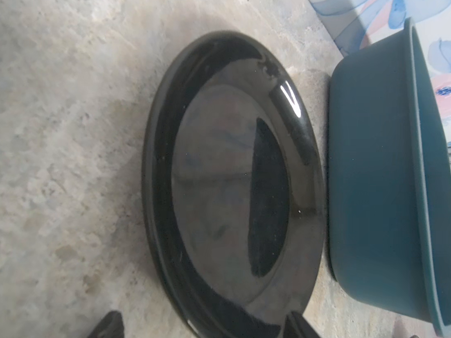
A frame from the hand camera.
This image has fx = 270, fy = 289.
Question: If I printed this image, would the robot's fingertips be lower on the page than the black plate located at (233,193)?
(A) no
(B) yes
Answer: B

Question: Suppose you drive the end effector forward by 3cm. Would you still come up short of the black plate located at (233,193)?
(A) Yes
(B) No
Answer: A

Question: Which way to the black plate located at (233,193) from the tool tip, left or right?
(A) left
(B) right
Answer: B

